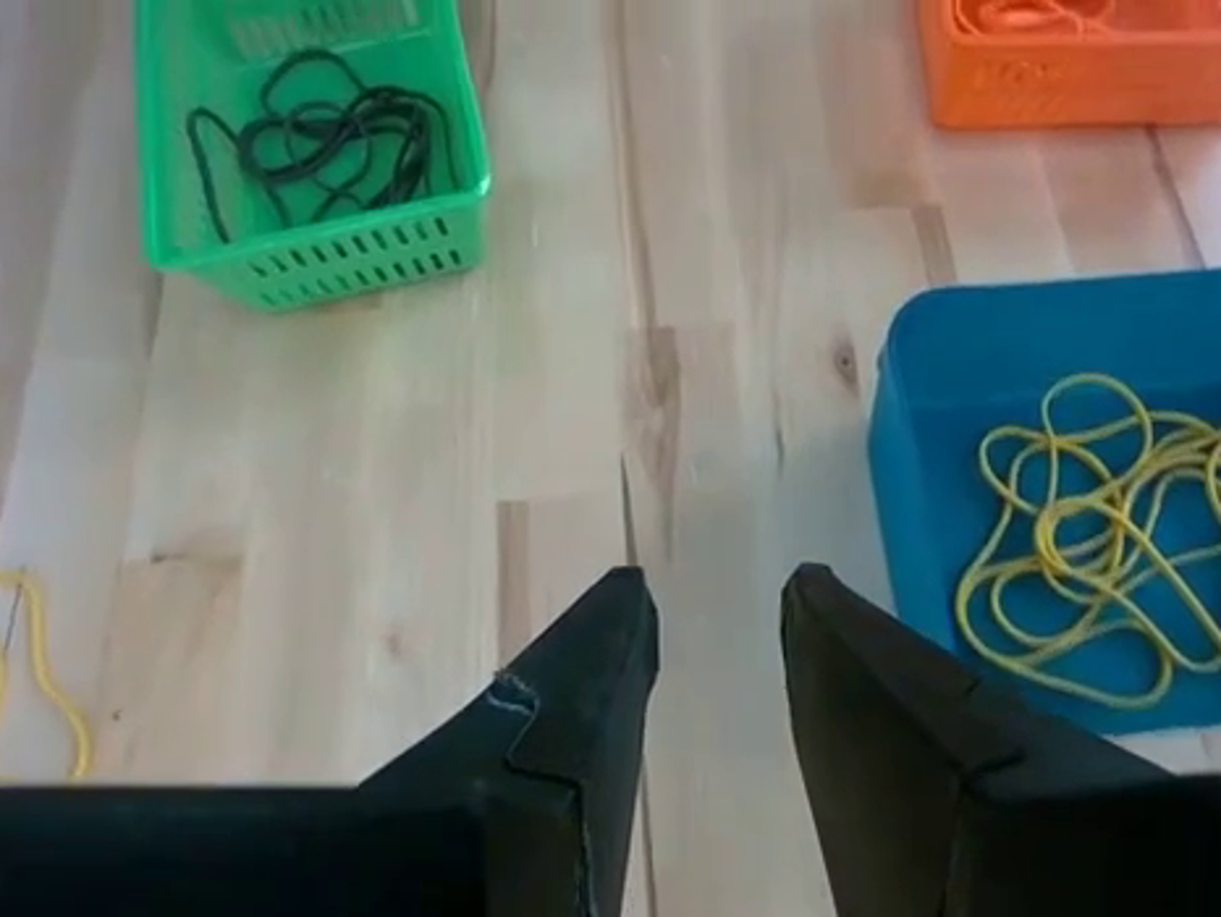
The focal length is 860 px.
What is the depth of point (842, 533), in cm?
29.0
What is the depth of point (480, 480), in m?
0.300
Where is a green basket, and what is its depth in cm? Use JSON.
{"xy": [213, 43], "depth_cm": 34.6}
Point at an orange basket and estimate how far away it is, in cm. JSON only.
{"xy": [1038, 64], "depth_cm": 30.3}
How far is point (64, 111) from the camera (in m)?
0.362
